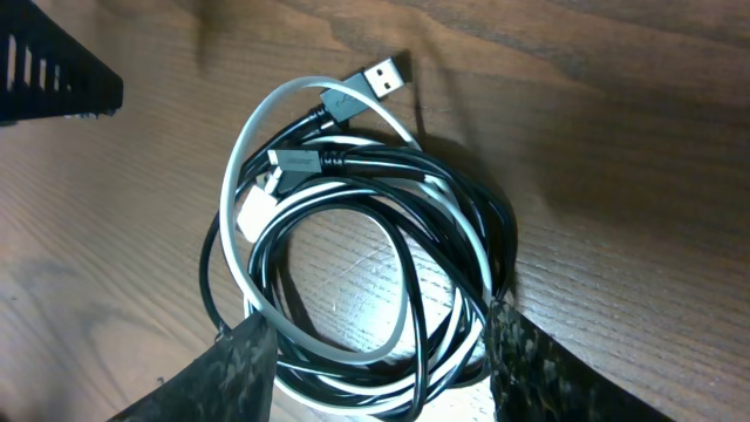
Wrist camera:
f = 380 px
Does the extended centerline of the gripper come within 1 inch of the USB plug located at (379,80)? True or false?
false
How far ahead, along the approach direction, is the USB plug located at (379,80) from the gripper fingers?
0.088 meters more.
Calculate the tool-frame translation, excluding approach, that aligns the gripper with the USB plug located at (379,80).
Move 0.003 meters right and 0.055 meters up.
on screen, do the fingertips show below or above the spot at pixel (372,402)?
In the image, the fingertips are above the spot at pixel (372,402).
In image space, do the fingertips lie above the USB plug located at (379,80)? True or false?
False.
